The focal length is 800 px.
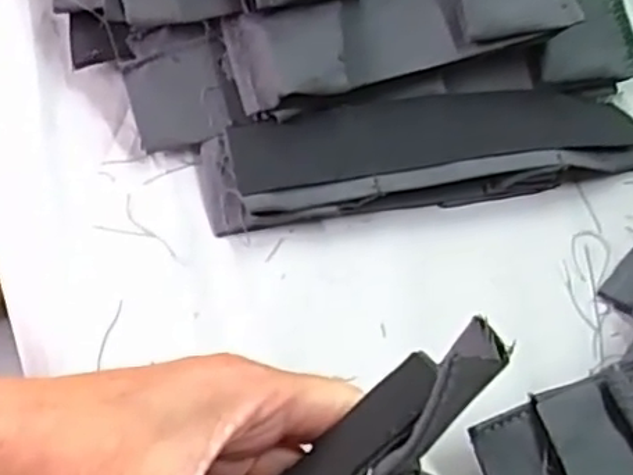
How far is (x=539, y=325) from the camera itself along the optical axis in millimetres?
316

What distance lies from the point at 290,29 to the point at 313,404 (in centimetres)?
17.4

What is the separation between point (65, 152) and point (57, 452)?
0.184 meters

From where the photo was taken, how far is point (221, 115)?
0.352 m

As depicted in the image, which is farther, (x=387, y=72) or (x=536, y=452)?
(x=387, y=72)

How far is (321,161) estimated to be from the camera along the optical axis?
0.333 meters

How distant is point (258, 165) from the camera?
1.090ft

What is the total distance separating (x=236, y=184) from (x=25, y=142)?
0.332 feet

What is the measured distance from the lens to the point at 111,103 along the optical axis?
374mm

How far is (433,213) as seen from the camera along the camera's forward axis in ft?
1.129

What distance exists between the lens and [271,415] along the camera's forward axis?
0.745ft

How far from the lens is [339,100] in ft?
1.153

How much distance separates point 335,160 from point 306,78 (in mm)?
36

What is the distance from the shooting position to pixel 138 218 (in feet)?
1.096

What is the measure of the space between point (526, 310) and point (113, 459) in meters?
0.183

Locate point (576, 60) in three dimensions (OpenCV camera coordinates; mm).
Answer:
(120, -82, 371)

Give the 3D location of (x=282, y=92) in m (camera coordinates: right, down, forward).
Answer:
(-0.014, -0.060, 0.332)

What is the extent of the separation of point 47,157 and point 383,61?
15.3 centimetres

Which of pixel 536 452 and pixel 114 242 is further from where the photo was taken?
pixel 114 242

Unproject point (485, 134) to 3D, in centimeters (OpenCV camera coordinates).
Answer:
(7.3, -4.5, 34.8)

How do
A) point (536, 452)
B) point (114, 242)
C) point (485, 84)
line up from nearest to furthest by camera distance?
point (536, 452) → point (114, 242) → point (485, 84)

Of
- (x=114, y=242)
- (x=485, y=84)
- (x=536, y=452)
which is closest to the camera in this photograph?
(x=536, y=452)
